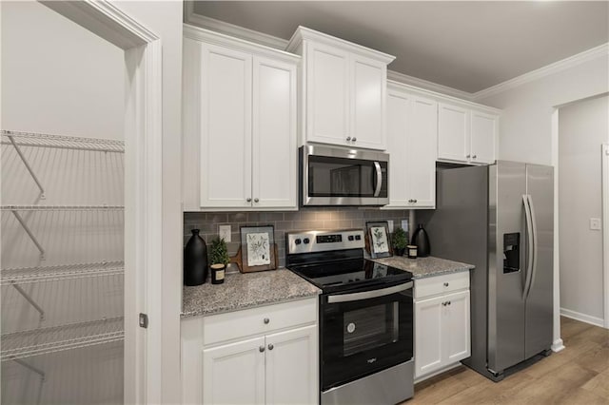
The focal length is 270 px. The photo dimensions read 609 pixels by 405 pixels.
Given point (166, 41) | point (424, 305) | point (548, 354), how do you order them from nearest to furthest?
point (166, 41) < point (424, 305) < point (548, 354)

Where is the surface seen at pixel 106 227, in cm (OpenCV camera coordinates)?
(-124, 16, 172)

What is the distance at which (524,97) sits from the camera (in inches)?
114

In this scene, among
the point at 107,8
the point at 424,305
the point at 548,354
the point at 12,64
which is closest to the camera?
the point at 107,8

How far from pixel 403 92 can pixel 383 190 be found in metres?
0.95

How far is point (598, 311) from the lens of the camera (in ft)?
10.4

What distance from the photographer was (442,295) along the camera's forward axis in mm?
2193

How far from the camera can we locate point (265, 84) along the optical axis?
6.13 feet

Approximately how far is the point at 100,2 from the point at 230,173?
0.98 metres

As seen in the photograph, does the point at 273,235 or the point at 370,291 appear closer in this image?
the point at 370,291

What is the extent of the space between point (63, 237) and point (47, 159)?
464 millimetres

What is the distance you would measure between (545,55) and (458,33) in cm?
103

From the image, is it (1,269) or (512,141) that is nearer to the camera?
(1,269)

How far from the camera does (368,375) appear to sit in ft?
5.88

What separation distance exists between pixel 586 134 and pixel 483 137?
1459mm

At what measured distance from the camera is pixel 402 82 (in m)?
2.93

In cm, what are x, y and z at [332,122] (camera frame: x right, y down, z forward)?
(20, -59, 201)

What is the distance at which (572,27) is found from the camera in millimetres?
2086

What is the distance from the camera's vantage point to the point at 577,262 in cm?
337

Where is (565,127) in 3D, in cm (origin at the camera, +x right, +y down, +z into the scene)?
(324, -93, 341)

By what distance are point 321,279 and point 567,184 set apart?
3.60 m

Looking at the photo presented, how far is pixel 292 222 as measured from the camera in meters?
2.29

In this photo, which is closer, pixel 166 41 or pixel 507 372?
pixel 166 41
